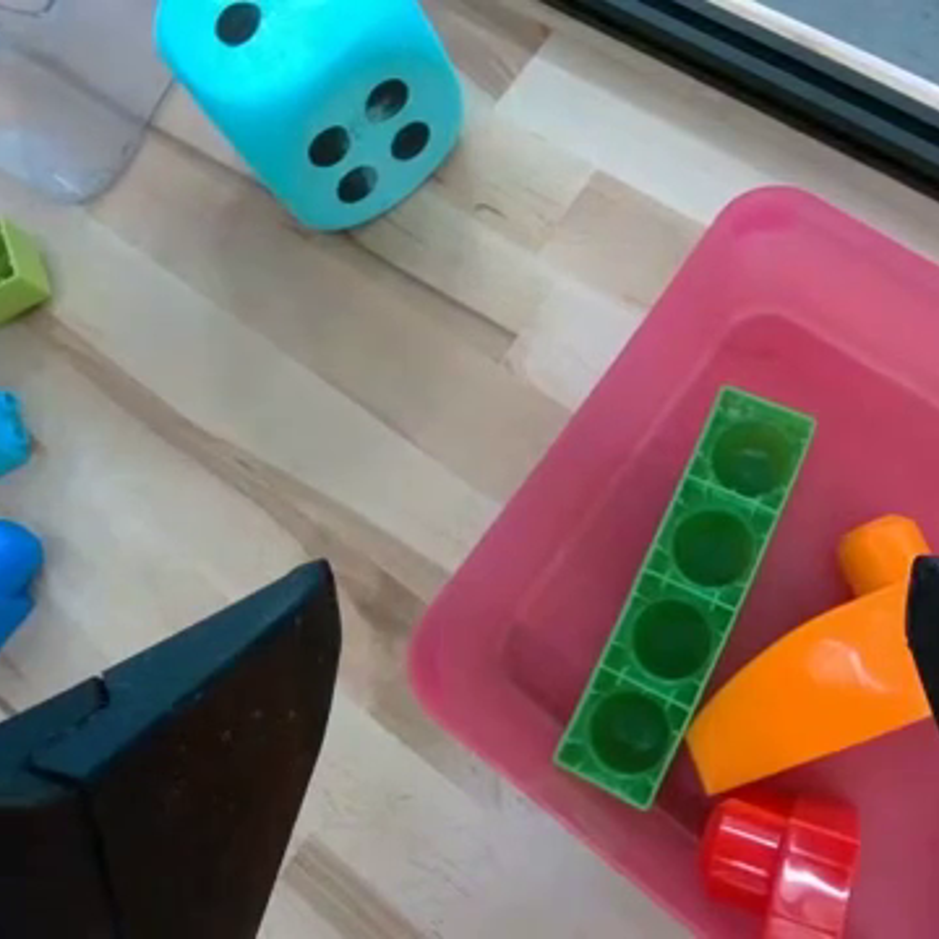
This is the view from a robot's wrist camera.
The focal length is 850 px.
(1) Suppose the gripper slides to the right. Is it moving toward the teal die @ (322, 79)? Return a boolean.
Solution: False
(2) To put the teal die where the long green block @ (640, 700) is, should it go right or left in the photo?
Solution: right
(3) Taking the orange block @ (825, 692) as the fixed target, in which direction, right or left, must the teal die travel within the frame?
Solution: right
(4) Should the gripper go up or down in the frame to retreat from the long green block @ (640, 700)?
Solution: up
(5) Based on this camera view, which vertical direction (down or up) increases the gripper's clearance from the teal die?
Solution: down
